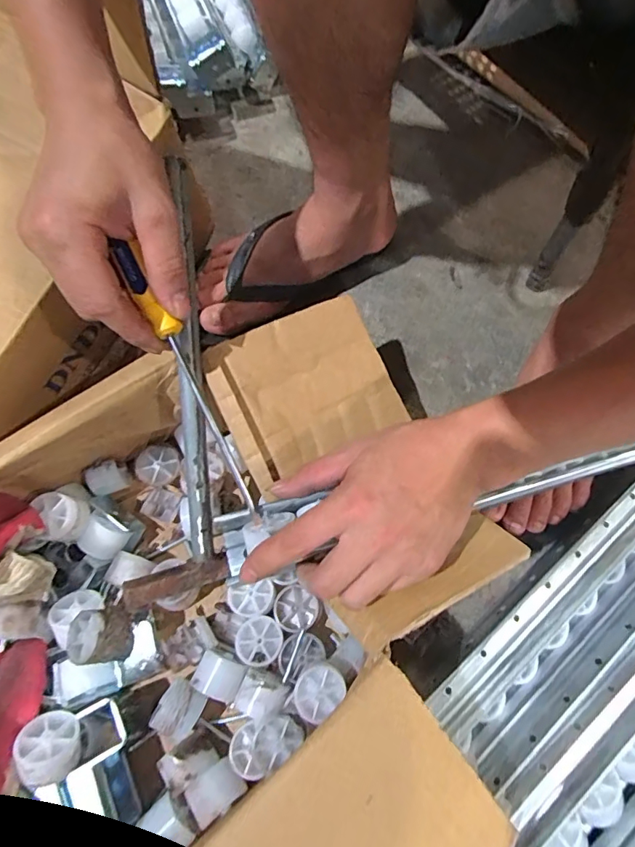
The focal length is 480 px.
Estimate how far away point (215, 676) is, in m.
0.343
